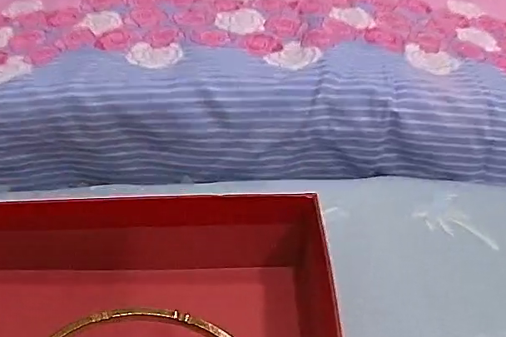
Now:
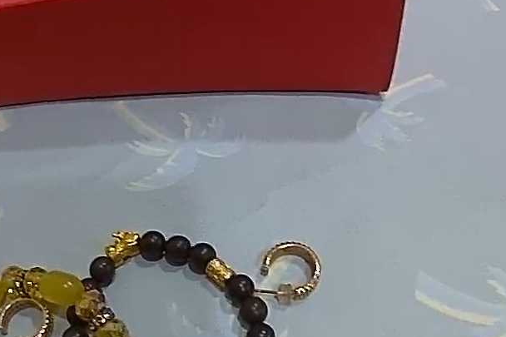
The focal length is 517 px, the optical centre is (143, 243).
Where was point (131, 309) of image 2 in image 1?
out of view
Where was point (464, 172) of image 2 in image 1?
out of view
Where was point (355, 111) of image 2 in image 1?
out of view
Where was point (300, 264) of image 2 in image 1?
out of view
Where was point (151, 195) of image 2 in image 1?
out of view
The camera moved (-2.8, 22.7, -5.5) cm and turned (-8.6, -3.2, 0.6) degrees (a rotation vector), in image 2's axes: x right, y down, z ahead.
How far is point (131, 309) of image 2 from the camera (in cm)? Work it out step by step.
Match in image 1: out of view, so can't triangulate
Depth ~ 15.0 cm
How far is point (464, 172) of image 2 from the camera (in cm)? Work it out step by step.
Match in image 1: out of view, so can't triangulate
Depth ~ 15.2 cm
